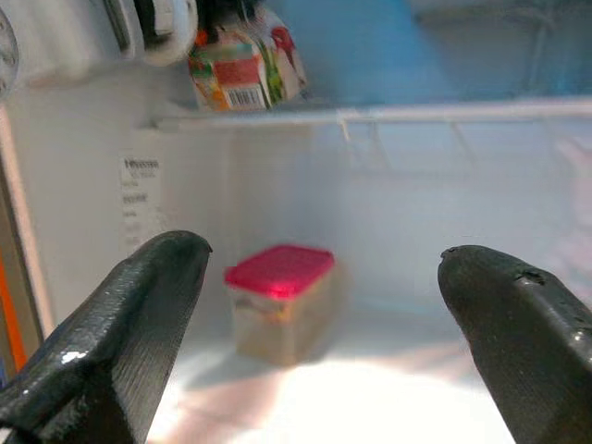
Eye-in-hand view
1. Check whether the spot at (489, 272) lies at a greater depth than the spot at (170, 129). Return JSON.
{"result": false}
2. Check whether the spot at (237, 19) lies at a greater depth than the spot at (328, 254). Return JSON.
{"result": false}
3. Check whether the spot at (533, 165) lies at a greater depth than the spot at (216, 151). Return JSON.
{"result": false}
4. Check whether the red-lidded box seen at (278, 300) lies at a greater depth than the spot at (348, 325). Return JSON.
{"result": false}
5. In three-dimensional space, how far apart are the red-lidded box seen at (278, 300) and the spot at (237, 19)? (in cm) Return JSON.
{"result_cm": 19.4}
